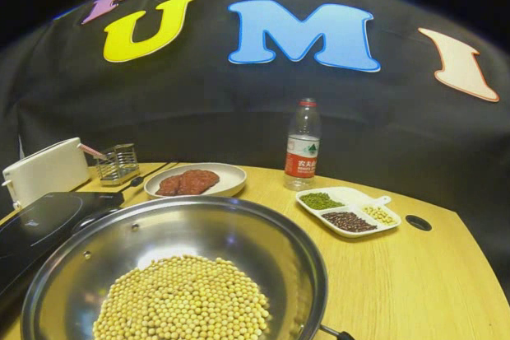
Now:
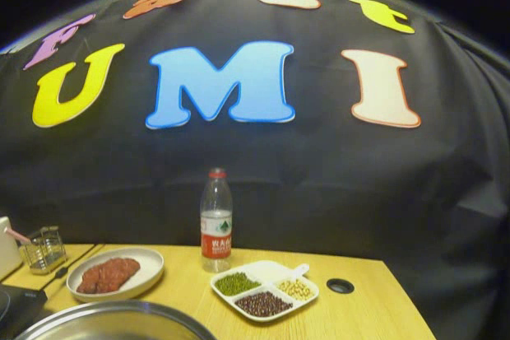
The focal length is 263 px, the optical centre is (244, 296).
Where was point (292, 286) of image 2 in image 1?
[375, 212]
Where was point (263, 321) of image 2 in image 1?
[349, 236]
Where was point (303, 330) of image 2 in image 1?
[386, 252]
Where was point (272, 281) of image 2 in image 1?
[356, 205]
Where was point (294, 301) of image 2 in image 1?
[378, 224]
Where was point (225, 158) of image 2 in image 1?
[312, 93]
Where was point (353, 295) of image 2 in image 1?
[430, 234]
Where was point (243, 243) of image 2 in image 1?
[323, 172]
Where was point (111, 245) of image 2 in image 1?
[187, 163]
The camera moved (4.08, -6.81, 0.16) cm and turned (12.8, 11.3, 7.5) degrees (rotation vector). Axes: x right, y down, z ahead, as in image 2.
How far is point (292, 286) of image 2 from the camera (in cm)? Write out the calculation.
Match in image 1: (375, 212)
Lens distortion: too large to triangulate
Depth ≈ 45.5 cm
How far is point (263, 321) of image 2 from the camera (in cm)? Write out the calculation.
Match in image 1: (349, 236)
Lens distortion: too large to triangulate
Depth ≈ 38.1 cm
